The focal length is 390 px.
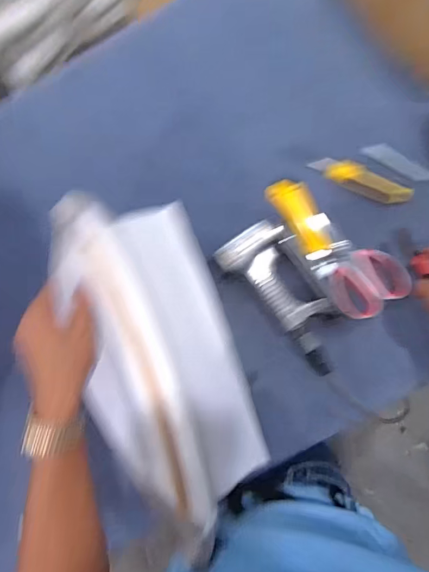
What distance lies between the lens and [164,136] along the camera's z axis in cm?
83.2

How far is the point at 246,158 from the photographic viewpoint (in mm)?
892

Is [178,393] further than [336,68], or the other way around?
[336,68]

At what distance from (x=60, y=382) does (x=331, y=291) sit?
42.2 centimetres

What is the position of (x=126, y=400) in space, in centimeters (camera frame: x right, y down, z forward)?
(-9.6, 12.6, 43.2)

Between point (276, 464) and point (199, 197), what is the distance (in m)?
0.570

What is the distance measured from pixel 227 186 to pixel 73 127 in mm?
346

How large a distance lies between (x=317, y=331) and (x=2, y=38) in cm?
109.5

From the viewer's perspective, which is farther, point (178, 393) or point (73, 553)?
point (178, 393)

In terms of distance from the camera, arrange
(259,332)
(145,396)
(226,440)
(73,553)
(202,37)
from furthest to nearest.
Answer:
(202,37), (259,332), (226,440), (145,396), (73,553)

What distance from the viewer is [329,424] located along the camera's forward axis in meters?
0.649

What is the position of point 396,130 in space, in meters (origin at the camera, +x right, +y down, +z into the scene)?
(0.369, -0.315, 0.788)

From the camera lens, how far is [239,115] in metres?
0.861

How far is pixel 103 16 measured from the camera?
1.133 metres

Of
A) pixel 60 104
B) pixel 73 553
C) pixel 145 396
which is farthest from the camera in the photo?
pixel 60 104

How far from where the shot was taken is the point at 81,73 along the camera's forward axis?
71.5cm

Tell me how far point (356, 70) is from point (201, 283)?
60.7cm

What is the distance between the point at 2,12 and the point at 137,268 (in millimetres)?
960

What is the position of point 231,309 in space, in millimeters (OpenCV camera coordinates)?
(27, 38, 619)

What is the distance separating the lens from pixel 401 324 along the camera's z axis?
2.000 feet

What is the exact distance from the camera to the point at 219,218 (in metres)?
0.910

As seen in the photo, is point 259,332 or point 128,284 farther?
point 259,332

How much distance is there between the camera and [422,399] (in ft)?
4.339
